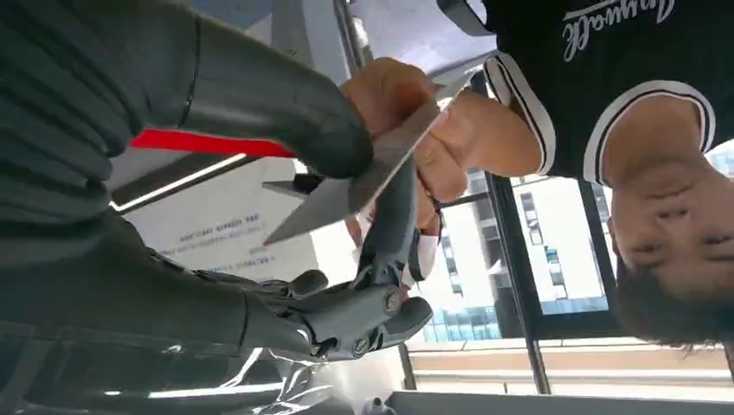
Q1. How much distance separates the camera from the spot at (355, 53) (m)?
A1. From where the picture was taken, the spot at (355, 53) is about 1.65 meters away.

